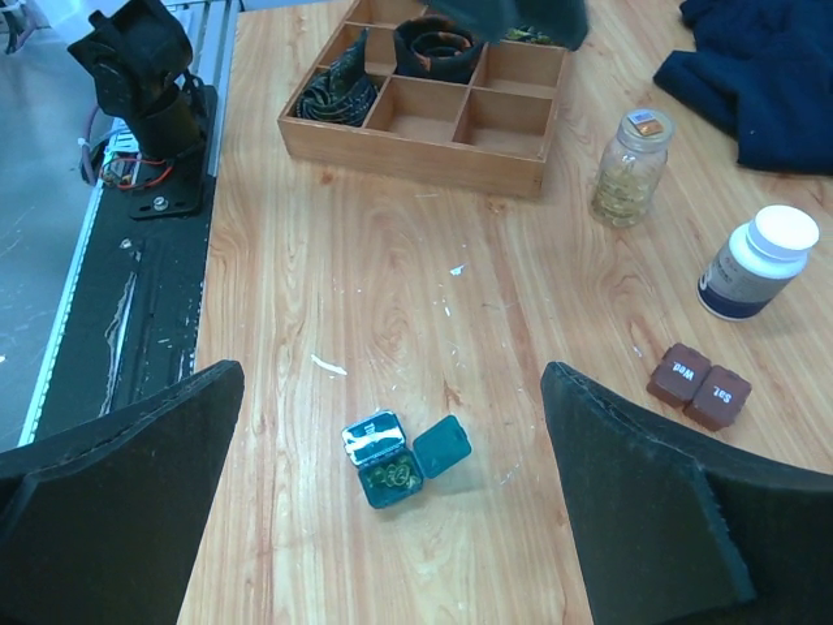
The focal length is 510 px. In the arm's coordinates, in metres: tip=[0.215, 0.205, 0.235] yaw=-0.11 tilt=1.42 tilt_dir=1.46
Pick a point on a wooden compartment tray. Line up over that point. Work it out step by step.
Wooden compartment tray: at (478, 136)
Where the gripper would land: (413, 514)
Offset right in the picture ≈ 0.067 m
Offset up in the picture ≈ 0.366 m
Picture right, in the arm's axes = (cos(yaw), sin(yaw)) = (cos(-0.11), sin(-0.11)) = (0.994, -0.110)
Picture up, in the arm's axes = (-sin(yaw), cos(yaw)) = (0.110, 0.994)
Move = offset right × picture right + offset up × picture up = 0.067 × (0.994, -0.110) + 0.366 × (0.110, 0.994) = (0.107, 0.356) m
Target = tip + move = (0.215, 0.205) + (0.107, 0.356) = (0.322, 0.561) m
Length of the move = √(0.107² + 0.356²) = 0.372 m
Lined up to begin with (within 0.02 m)? 0.372 ≥ 0.02, so no
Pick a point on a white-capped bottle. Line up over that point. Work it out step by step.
White-capped bottle: at (764, 253)
Where the gripper would land: (413, 514)
Offset right in the picture ≈ 0.243 m
Offset up in the picture ≈ 0.152 m
Picture right, in the arm's axes = (cos(yaw), sin(yaw)) = (cos(-0.11), sin(-0.11)) = (0.994, -0.110)
Picture up, in the arm's axes = (-sin(yaw), cos(yaw)) = (0.110, 0.994)
Move = offset right × picture right + offset up × picture up = 0.243 × (0.994, -0.110) + 0.152 × (0.110, 0.994) = (0.258, 0.124) m
Target = tip + move = (0.215, 0.205) + (0.258, 0.124) = (0.473, 0.329) m
Length of the move = √(0.258² + 0.124²) = 0.286 m
Lined up to begin with (within 0.02 m)? 0.286 ≥ 0.02, so no
